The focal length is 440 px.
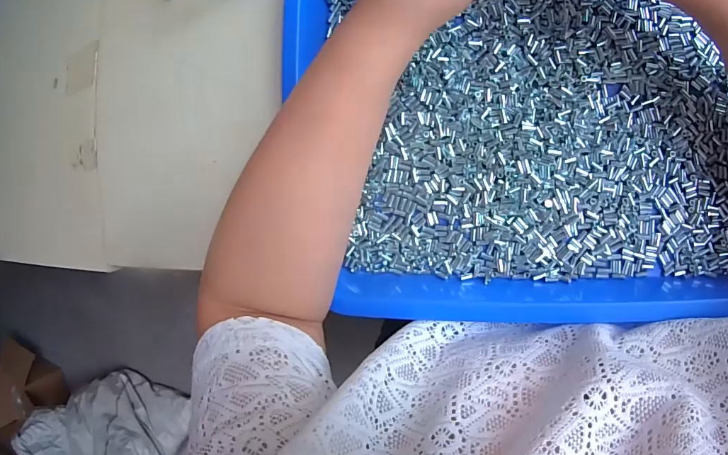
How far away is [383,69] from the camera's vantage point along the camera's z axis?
230 mm

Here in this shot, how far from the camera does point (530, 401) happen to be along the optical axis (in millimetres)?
219

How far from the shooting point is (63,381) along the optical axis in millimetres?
2338

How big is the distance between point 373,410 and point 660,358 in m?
0.173

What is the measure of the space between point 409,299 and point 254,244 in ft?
0.418

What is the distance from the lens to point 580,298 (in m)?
0.283

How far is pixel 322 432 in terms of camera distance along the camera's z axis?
0.196m

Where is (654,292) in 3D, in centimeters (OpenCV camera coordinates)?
(20.5, 4.8, 26.0)

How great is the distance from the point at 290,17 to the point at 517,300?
266 mm

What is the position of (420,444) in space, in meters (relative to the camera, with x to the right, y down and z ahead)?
(0.026, 0.113, 0.207)

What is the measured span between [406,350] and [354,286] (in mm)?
81

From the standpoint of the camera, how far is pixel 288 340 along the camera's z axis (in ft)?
0.845

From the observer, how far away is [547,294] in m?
0.289

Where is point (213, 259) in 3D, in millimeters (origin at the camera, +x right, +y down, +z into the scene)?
(-97, 21, 269)

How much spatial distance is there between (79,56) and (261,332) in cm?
45.5

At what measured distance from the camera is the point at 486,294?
0.993ft

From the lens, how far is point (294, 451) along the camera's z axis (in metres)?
0.182
